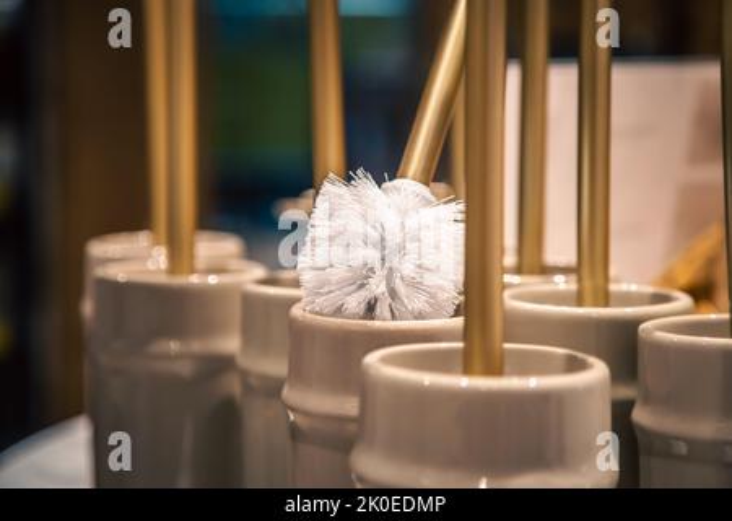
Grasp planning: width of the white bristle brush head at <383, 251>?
approx. 74 mm
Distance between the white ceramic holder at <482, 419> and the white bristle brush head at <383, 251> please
approx. 136 mm
